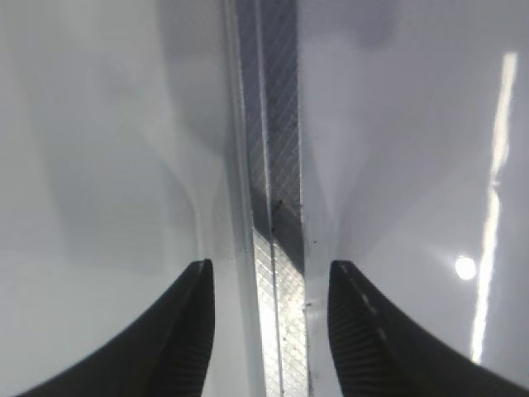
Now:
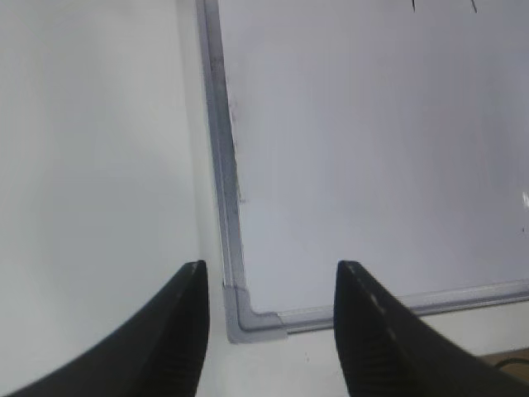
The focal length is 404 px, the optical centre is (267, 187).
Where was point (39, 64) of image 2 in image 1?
out of view
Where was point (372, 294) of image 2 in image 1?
on the gripper
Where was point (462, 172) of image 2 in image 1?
out of view
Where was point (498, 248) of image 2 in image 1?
out of view
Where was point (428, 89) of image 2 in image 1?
out of view
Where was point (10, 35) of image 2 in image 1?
out of view
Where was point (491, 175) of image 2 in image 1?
out of view
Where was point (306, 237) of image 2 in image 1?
out of view
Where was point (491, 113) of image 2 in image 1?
out of view
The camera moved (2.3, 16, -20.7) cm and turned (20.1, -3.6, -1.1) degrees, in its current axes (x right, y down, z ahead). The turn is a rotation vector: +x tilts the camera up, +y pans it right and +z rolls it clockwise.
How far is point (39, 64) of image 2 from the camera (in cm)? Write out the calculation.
In image 1: out of view, so can't triangulate
Depth by eye ≈ 30.0 cm
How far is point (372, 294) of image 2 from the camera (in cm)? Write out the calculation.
In image 1: it moves with the camera, so can't triangulate
Depth by eye ≈ 9.4 cm
